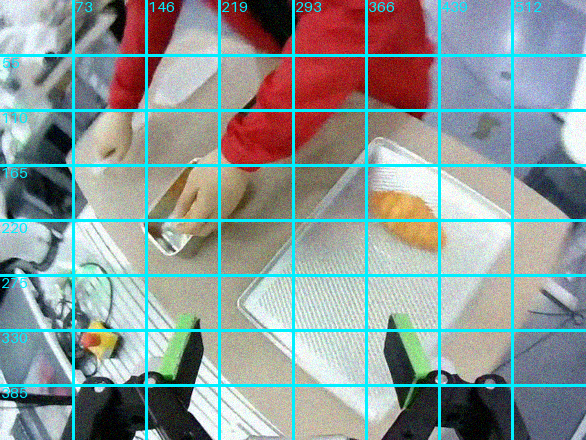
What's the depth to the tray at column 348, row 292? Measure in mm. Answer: roughly 525 mm
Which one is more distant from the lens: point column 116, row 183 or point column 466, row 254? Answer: point column 116, row 183
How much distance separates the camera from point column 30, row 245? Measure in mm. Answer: roughly 685 mm
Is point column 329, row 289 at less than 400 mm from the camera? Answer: no
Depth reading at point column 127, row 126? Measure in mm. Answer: roughly 647 mm
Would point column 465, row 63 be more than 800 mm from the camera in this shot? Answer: yes
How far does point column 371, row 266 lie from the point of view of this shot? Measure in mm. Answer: roughly 531 mm
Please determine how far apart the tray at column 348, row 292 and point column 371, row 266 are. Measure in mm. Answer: roughly 57 mm
